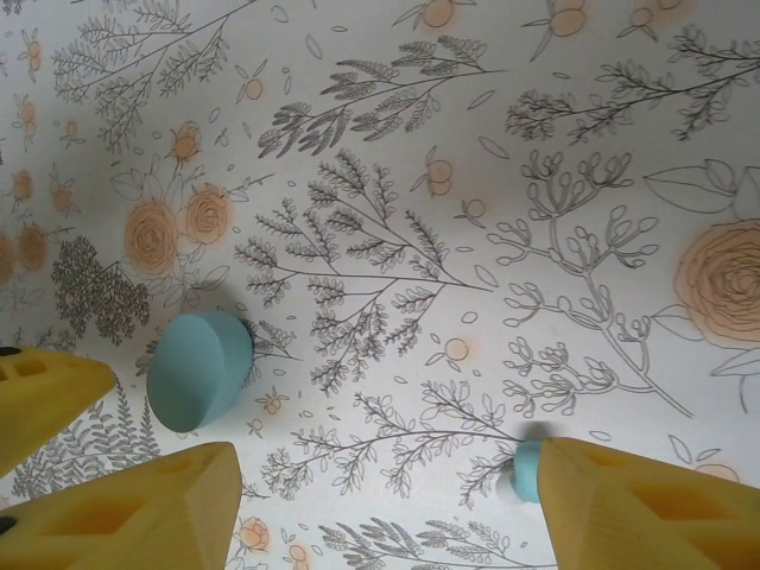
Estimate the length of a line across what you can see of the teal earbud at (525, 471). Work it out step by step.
Actual span ≈ 2.1 cm
Edge pixels: (525, 501), (526, 440)
Span in pixels = √((526 − 525)² + (501 − 440)²) = 61 px
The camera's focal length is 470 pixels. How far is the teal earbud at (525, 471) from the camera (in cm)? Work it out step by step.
Depth = focal length × actual span ÷ span in pixels = 470 × 2.1 ÷ 61 = 16.2 cm
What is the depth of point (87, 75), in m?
0.258
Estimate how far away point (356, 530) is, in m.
0.206
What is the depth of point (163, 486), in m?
0.072
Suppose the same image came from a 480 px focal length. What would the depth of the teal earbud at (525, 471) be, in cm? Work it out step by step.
Depth = focal length × actual span ÷ span in pixels = 480 × 2.1 ÷ 61 = 16.5 cm
